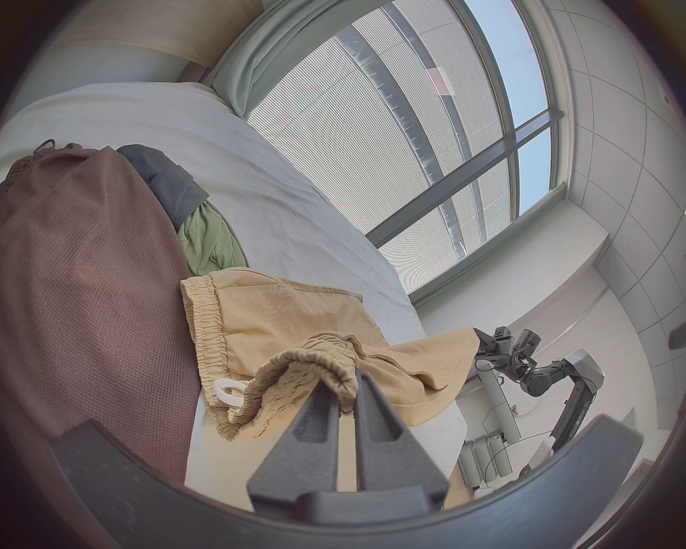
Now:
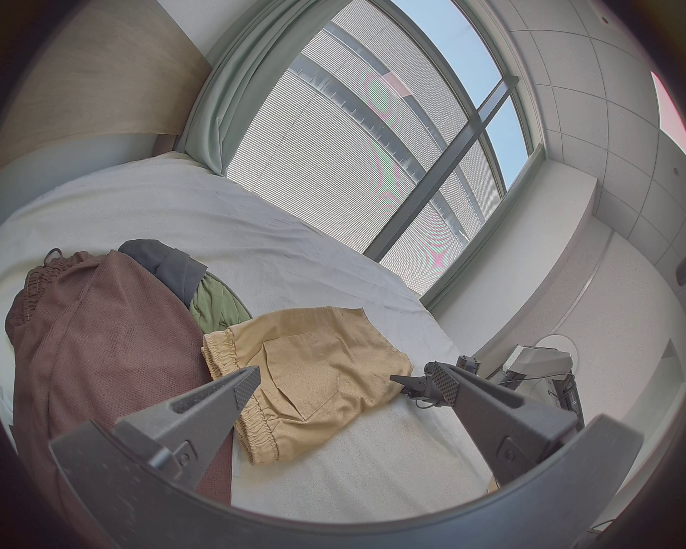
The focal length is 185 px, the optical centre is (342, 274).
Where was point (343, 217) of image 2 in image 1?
[352, 196]
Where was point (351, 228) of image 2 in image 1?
[355, 210]
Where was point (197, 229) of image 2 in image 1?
[205, 158]
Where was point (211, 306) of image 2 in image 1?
[204, 236]
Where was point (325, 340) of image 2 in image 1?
[320, 308]
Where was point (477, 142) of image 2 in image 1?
[505, 160]
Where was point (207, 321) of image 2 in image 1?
[195, 251]
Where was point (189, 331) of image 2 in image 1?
[172, 258]
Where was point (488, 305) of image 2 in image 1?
[468, 320]
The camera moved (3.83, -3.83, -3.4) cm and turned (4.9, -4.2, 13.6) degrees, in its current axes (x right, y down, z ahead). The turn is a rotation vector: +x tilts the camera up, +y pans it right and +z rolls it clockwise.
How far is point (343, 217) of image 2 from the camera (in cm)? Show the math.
Same point in image 1: (352, 196)
Lens distortion: small
Without the rotation = (352, 196) rotated by (-4.9, 4.2, -13.6) degrees = (349, 212)
Disparity in x = 349 − 343 = 6 px, too small to triangulate
Depth ≈ 139.9 cm
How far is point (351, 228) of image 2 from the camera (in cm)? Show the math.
Same point in image 1: (355, 210)
Lens distortion: small
Without the rotation = (355, 210) rotated by (-4.9, 4.2, -13.6) degrees = (355, 224)
Disparity in x = 355 − 351 = 4 px, too small to triangulate
Depth ≈ 148.8 cm
